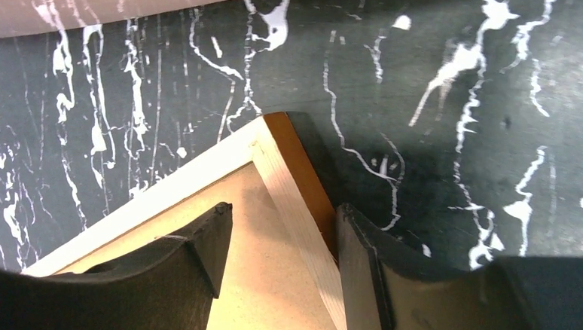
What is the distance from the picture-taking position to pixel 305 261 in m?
0.15

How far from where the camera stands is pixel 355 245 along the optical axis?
0.329 feet

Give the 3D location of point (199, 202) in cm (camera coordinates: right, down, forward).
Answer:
(-5.2, 2.1, 18.5)

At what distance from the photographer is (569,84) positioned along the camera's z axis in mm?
104

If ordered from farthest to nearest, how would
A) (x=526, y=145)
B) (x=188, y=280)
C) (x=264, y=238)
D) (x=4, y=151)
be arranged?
(x=4, y=151), (x=264, y=238), (x=526, y=145), (x=188, y=280)

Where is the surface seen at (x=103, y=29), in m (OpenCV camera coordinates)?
(-0.116, -0.084, 0.204)

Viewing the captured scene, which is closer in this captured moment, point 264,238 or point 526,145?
point 526,145

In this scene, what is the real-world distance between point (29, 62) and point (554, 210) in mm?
336

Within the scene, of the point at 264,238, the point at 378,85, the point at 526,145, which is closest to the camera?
the point at 526,145

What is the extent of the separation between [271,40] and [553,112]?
0.11 m

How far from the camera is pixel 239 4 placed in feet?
0.51

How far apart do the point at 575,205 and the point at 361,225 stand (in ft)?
0.25

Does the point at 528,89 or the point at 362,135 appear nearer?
the point at 528,89

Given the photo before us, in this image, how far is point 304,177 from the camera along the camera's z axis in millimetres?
149

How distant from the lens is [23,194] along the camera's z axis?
0.992ft

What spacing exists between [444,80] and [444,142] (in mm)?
23

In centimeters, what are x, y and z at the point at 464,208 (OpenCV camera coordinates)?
(6.9, 1.7, 12.7)

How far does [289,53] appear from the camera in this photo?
149mm

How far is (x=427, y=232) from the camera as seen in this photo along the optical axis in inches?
5.35

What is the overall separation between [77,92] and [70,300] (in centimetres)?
23.0

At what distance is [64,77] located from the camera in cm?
23.4

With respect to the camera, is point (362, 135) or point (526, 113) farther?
point (362, 135)

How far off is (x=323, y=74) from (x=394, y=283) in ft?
0.34
